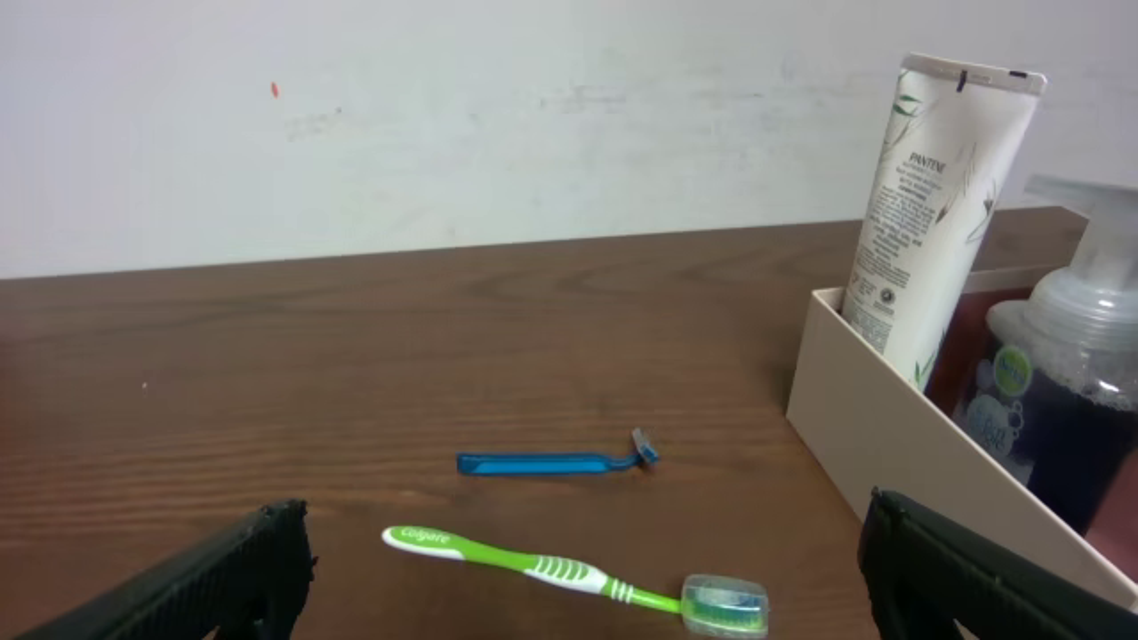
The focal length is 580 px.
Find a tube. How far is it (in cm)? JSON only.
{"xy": [962, 104], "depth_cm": 23.5}
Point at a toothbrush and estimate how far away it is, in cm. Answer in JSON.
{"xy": [724, 610], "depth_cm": 24.5}
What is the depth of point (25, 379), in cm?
43.0
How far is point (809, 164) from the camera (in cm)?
59.9
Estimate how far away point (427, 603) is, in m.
0.266
